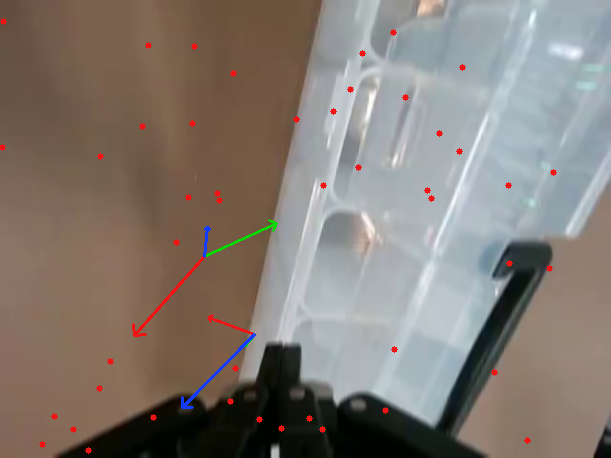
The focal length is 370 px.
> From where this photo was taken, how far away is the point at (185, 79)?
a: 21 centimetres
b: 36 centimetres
a: 21 centimetres
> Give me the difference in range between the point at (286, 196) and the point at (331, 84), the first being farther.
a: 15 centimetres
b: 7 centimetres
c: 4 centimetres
c: 4 centimetres
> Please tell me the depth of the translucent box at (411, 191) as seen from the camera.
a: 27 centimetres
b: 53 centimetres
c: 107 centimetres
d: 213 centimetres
a: 27 centimetres
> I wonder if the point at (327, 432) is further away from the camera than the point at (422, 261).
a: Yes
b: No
b: No
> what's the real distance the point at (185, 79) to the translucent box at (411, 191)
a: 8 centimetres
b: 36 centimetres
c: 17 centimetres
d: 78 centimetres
c: 17 centimetres
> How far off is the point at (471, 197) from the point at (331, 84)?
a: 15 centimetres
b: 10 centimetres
a: 15 centimetres
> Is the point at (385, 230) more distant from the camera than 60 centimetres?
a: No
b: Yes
a: No
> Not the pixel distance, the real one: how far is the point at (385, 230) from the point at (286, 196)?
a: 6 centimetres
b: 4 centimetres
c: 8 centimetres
c: 8 centimetres
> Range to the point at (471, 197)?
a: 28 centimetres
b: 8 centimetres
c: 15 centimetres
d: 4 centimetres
a: 28 centimetres
